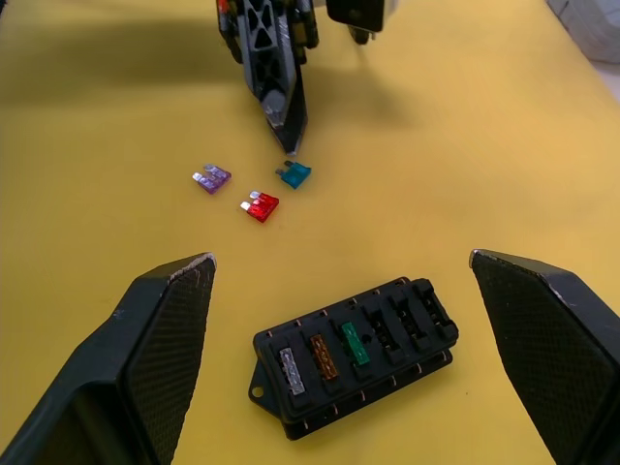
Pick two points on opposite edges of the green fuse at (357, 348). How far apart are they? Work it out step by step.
Actual span ≈ 2.0 cm
Opposite edges: (345, 322), (364, 363)
Apparent span = √((364 − 345)² + (363 − 322)²) = 45 px
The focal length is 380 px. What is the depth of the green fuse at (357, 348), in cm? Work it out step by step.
Depth = focal length × actual span / apparent span = 380 × 2.0 / 45 = 16.9 cm
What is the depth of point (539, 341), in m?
0.075
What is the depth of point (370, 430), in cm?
18.6
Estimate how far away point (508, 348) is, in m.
0.088
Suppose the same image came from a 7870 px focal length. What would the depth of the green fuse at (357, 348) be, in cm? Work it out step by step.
Depth = focal length × actual span / apparent span = 7870 × 2.0 / 45 = 349.8 cm
